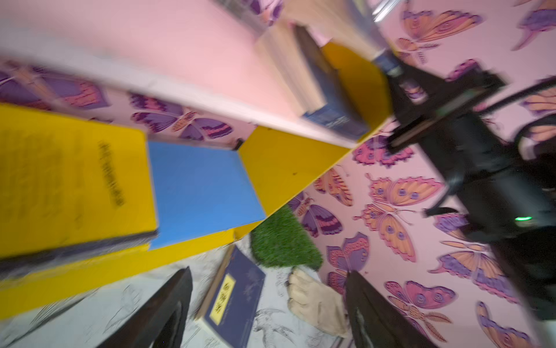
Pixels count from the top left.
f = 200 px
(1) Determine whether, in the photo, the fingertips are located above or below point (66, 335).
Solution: above
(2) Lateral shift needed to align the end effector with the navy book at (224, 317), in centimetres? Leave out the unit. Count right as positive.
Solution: -9.3
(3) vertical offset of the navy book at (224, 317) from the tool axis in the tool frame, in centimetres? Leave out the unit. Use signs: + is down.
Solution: +35.8
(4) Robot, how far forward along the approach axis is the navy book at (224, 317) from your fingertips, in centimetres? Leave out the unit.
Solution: 17.5
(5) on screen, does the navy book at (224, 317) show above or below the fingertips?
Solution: below
